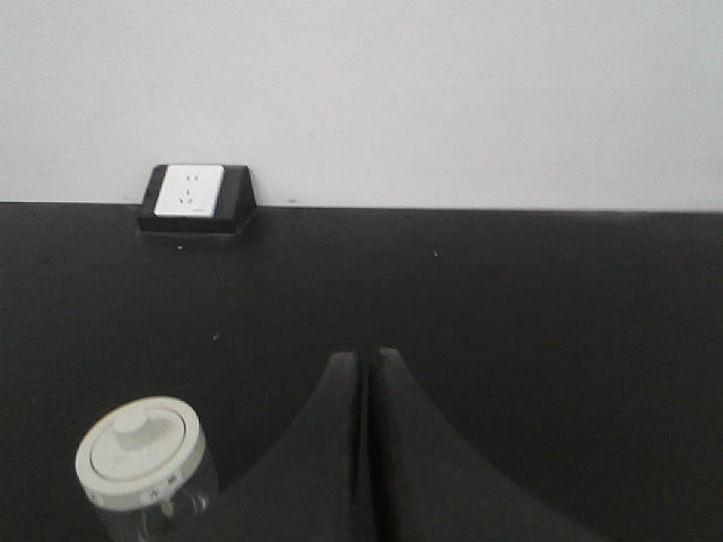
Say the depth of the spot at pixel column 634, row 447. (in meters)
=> Roughly 0.449 m from the viewpoint.
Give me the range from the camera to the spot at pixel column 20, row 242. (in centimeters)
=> That's 80.9 cm.
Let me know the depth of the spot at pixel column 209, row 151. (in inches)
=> It's about 33.1 in away.
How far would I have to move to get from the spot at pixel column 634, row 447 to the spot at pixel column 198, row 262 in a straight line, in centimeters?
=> My estimate is 54.0 cm.
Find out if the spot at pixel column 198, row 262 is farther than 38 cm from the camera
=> yes
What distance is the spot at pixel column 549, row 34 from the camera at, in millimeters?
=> 679 mm from the camera.
